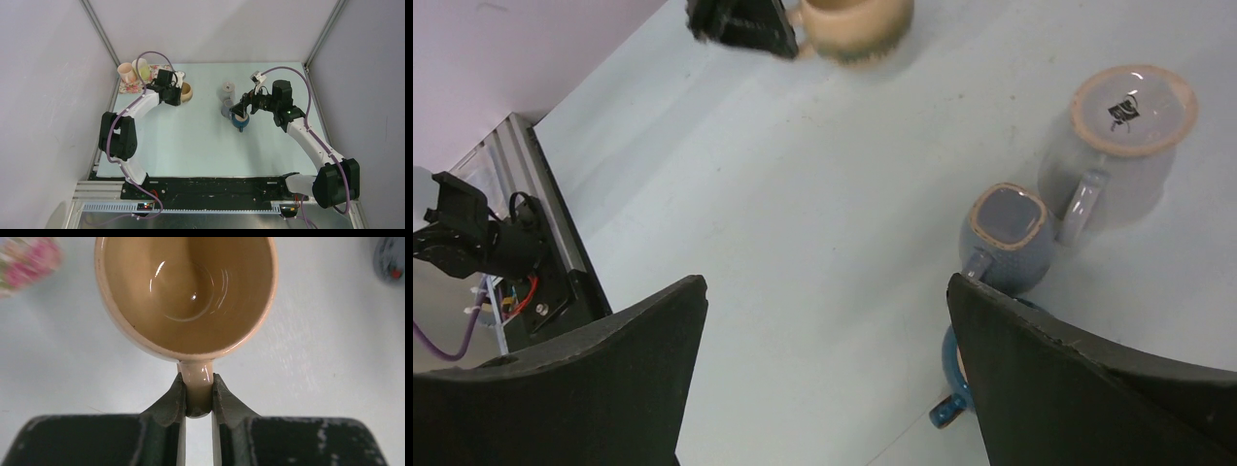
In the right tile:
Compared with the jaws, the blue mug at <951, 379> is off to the right.
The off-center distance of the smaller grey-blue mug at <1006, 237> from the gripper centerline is 112 mm to the right.
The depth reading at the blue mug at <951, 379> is 276 mm.
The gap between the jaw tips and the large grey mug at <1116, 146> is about 212 mm.
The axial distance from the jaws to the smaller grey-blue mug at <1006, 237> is 82 mm.
